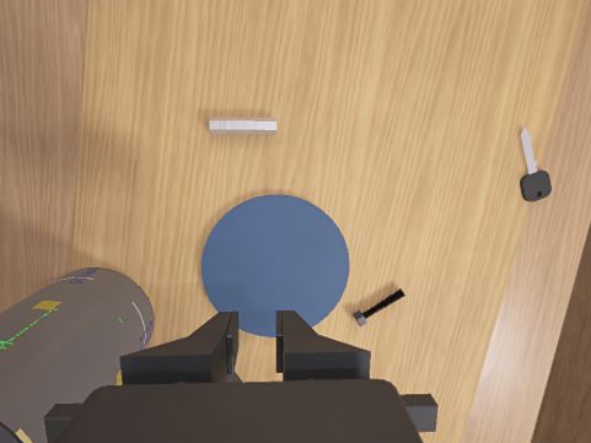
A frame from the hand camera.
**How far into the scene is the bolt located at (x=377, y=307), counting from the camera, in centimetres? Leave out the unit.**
22.7

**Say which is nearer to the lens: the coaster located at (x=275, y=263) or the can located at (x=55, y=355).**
can

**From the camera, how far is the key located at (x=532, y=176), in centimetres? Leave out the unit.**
22.4

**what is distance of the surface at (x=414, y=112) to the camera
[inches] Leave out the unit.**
8.4

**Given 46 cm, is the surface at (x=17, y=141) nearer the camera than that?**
yes

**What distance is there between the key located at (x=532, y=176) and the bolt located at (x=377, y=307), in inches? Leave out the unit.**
5.0

